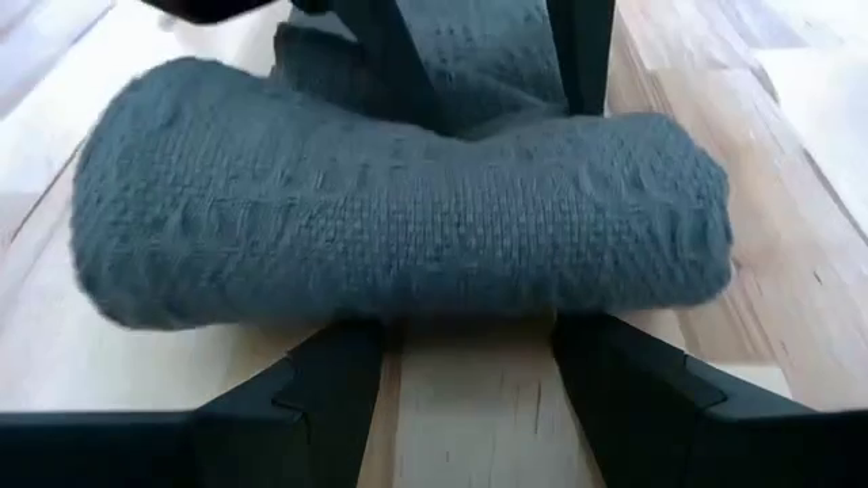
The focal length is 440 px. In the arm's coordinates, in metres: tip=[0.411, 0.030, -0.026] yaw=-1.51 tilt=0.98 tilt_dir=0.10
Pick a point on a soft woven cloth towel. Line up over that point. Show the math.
Soft woven cloth towel: at (406, 232)
Spot straight below the gripper: (477, 320)
Offset right in the image ≈ -0.014 m
Offset up in the image ≈ 0.003 m
Image right, in the arm's axes = (cos(yaw), sin(yaw)) = (cos(-1.51), sin(-1.51)) = (0.061, -0.998)
Image up, in the arm's axes = (-sin(yaw), cos(yaw)) = (0.998, 0.061)
Move = offset right × image right + offset up × image up = -0.014 × (0.061, -0.998) + 0.003 × (0.998, 0.061) = (0.002, 0.014) m
New position = tip + move = (0.411, 0.030) + (0.002, 0.014) = (0.413, 0.044) m
Length of the move = √(0.002² + 0.014²) = 0.014 m
Lined up already (within 0.02 m)? 0.014 < 0.02, so yes
